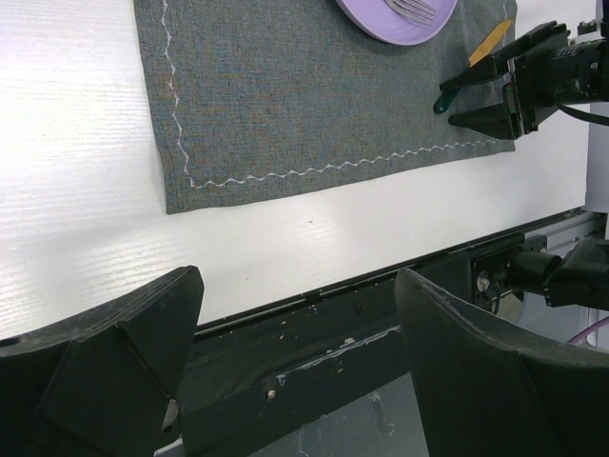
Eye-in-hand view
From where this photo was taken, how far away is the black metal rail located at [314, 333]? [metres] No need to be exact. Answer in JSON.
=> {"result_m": 0.39}
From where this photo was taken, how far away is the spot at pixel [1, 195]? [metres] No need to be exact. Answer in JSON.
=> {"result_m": 0.24}
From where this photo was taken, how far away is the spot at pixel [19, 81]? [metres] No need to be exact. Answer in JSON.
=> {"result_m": 0.24}
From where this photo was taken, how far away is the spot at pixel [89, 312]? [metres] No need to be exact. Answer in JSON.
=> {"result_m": 0.09}
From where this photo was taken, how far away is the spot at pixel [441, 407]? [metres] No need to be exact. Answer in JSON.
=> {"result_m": 0.10}
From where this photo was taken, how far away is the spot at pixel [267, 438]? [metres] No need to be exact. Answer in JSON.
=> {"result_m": 0.37}
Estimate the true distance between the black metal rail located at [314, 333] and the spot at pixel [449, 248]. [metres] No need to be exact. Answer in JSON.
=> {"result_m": 0.23}
